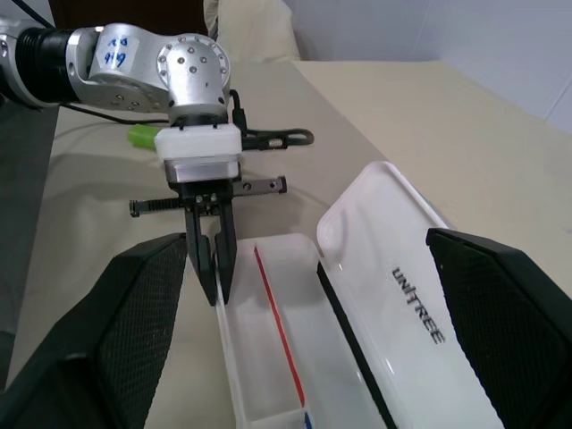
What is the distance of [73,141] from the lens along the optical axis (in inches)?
15.89

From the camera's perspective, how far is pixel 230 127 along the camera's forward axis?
22.4cm

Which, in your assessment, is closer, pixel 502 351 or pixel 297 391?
pixel 502 351

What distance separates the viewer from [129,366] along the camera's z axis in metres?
0.063

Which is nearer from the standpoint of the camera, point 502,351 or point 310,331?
point 502,351

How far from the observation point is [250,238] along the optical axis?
32.8 centimetres

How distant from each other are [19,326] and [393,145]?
17.80 inches

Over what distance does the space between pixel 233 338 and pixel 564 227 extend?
1.259 ft

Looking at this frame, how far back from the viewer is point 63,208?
324 mm

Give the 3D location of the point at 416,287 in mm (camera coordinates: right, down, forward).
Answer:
(86, 47, 223)

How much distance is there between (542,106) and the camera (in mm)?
612

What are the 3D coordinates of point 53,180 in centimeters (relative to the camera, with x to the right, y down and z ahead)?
(-23.0, -3.4, 35.1)

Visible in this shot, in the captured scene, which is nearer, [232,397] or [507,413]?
[507,413]

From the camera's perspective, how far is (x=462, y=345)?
3.34 inches

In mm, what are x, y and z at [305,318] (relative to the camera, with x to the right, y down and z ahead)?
(18, 78, 263)

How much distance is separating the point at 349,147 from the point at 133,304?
1.439ft

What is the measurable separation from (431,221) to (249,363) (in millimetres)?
152

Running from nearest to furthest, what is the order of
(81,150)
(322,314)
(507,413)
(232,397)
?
(507,413) < (232,397) < (322,314) < (81,150)

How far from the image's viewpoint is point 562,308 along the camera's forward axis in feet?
0.200

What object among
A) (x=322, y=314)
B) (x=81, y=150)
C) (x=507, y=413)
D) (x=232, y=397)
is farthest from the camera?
(x=81, y=150)

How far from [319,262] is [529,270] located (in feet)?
0.762

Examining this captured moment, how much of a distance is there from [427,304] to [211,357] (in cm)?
14.4

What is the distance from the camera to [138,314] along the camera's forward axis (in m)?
0.068
